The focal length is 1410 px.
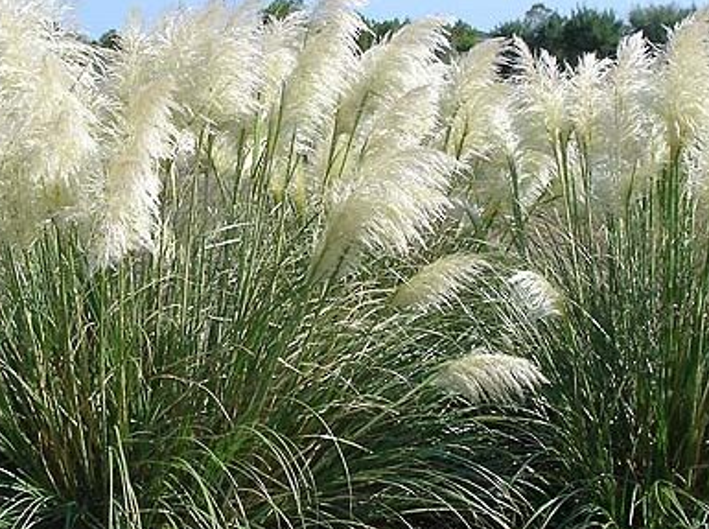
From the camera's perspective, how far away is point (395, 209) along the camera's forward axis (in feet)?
14.9

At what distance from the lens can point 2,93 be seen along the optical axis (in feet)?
14.2

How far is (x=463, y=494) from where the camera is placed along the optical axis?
16.1 ft

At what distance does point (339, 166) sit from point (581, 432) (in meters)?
1.35

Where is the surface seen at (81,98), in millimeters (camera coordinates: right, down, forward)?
(-906, -551, 4634)

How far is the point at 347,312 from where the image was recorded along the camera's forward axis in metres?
5.19

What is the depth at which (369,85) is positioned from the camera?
5.34 m

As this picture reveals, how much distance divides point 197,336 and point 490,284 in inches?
49.9

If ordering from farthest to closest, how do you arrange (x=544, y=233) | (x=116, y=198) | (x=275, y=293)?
(x=544, y=233) > (x=275, y=293) > (x=116, y=198)

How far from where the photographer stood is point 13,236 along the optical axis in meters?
4.44

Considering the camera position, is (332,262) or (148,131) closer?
(148,131)

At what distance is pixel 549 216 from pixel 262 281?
1.56m

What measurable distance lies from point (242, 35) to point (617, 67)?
1.46 m

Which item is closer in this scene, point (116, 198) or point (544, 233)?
point (116, 198)

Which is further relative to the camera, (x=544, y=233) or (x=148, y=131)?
(x=544, y=233)

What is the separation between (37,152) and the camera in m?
4.20

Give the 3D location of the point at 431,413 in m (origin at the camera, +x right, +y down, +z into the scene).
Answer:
(0.28, 0.54, 5.18)

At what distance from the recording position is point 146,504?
4.64 metres

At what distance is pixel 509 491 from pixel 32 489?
5.38 ft

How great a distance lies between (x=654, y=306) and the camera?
507 centimetres

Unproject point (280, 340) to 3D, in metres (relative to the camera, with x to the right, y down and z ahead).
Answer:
(-0.25, 0.26, 4.84)

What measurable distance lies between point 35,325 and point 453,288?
1.39 metres

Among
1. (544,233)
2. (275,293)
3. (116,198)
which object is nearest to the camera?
(116,198)
